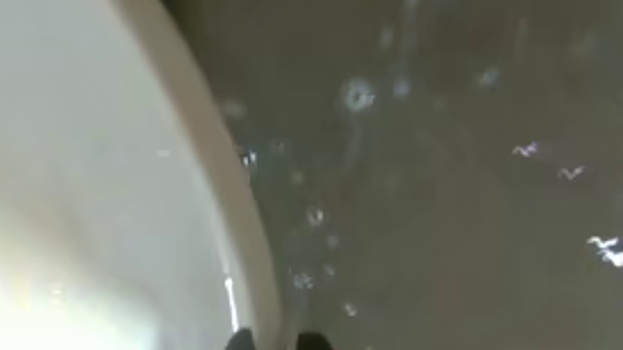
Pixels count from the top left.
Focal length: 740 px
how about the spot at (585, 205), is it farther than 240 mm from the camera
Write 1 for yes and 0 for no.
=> 0
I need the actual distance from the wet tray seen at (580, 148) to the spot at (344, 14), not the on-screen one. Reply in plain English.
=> The estimated distance from the spot at (344, 14) to the wet tray seen at (580, 148) is 44 mm.
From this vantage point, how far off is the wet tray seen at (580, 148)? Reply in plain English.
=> The camera sees the wet tray seen at (580, 148) at a depth of 121 mm.
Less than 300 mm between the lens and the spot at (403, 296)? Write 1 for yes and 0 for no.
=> 1
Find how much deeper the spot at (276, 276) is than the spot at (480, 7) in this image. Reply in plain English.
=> Along the optical axis, the spot at (276, 276) lies beyond the spot at (480, 7) by 40 mm.
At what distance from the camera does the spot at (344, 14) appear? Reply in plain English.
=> From where the picture was taken, the spot at (344, 14) is about 115 mm away.
